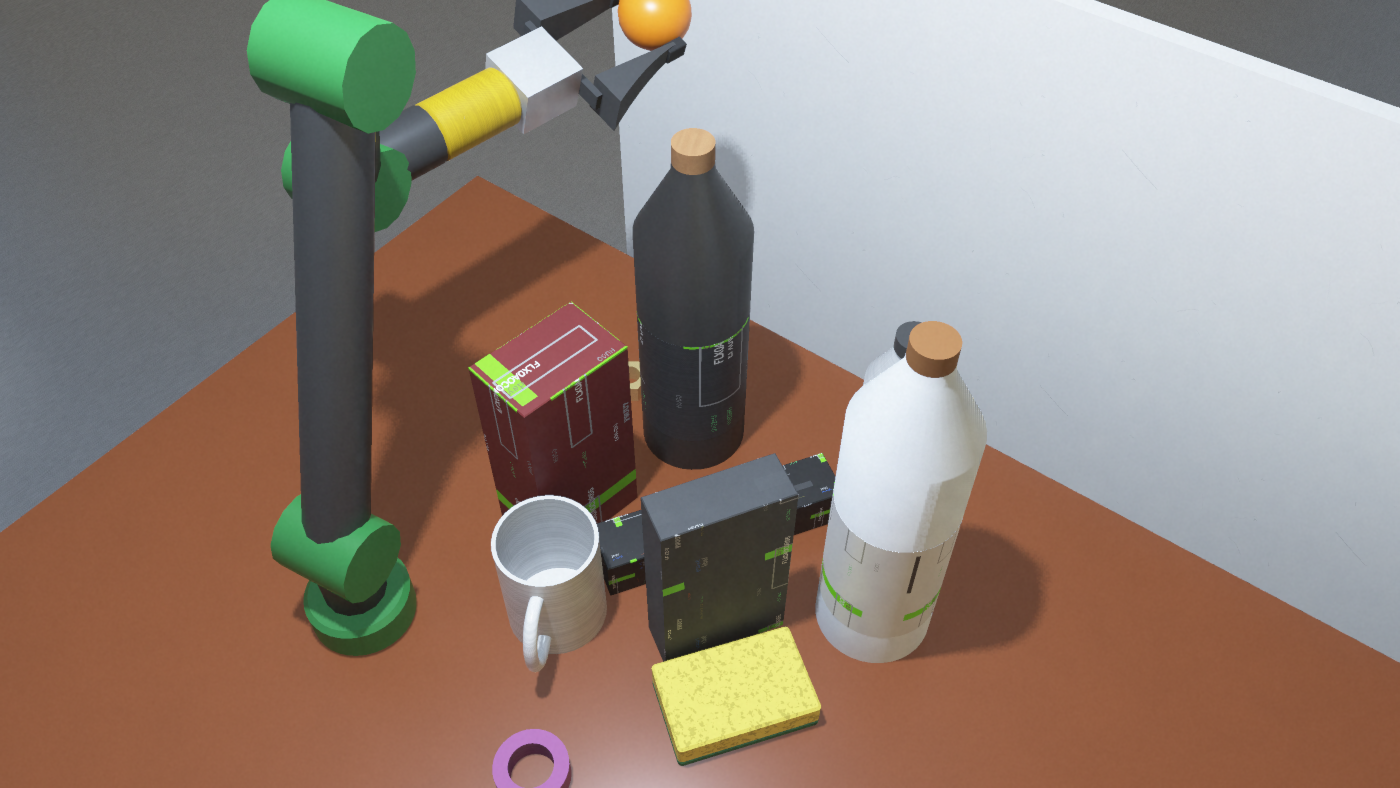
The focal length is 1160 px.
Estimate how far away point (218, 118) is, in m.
2.345
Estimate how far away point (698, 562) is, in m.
0.772
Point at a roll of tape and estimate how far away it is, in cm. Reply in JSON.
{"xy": [527, 747], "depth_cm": 81.6}
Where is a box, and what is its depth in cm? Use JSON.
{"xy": [718, 556], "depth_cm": 77.7}
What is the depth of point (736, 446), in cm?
99.5
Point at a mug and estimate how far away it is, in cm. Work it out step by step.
Pixel: (550, 555)
Opposite edges: (534, 498), (572, 650)
Size in pixels = sqrt((572 - 534)**2 + (650 - 498)**2) = 157 px
True size ~ 11.9 cm
Depth = focal length * true size / size in pixels = 1160 * 11.9 / 157 = 87.9 cm
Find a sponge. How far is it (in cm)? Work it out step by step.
Pixel: (735, 695)
Opposite edges: (663, 716), (806, 672)
Size in pixels = sqrt((806 - 663)**2 + (716 - 672)**2) = 150 px
True size ~ 10.7 cm
Depth = focal length * true size / size in pixels = 1160 * 10.7 / 150 = 82.7 cm
